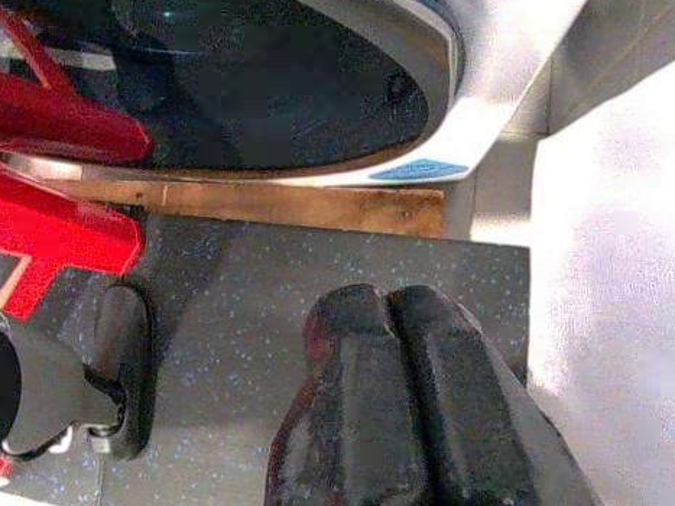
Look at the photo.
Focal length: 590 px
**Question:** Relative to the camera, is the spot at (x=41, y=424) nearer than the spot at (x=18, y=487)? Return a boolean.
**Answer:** True

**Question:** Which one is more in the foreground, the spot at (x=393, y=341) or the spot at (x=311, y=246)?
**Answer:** The spot at (x=393, y=341)

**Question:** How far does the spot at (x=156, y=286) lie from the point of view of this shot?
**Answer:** 64.6cm

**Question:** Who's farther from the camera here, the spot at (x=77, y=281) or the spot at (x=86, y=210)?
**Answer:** The spot at (x=77, y=281)

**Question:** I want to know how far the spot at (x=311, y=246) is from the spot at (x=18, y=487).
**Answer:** 44.3cm

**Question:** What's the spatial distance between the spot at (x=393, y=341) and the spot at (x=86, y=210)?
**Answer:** 55.4cm

